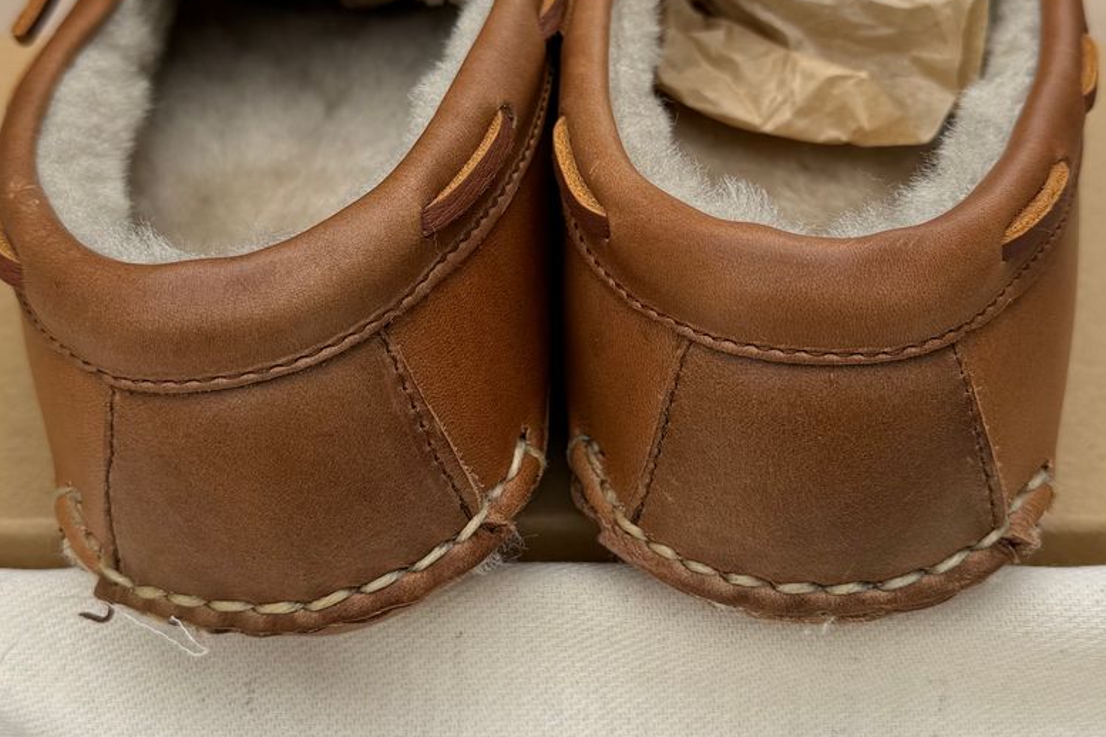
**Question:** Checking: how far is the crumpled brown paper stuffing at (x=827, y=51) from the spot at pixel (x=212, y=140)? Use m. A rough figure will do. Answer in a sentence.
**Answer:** In the real scene, the crumpled brown paper stuffing at (x=827, y=51) and the spot at pixel (x=212, y=140) are separated by 0.15 meters, point to point.

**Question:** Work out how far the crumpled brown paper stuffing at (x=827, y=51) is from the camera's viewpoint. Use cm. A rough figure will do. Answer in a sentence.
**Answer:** In camera coordinates, the crumpled brown paper stuffing at (x=827, y=51) has a depth of 54 centimeters.

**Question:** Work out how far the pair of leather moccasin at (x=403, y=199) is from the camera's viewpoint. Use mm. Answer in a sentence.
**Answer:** The pair of leather moccasin at (x=403, y=199) sits 445 millimeters from the camera.

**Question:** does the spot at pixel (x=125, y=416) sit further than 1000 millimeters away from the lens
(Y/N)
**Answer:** N

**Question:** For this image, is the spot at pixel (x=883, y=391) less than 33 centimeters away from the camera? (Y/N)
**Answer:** N

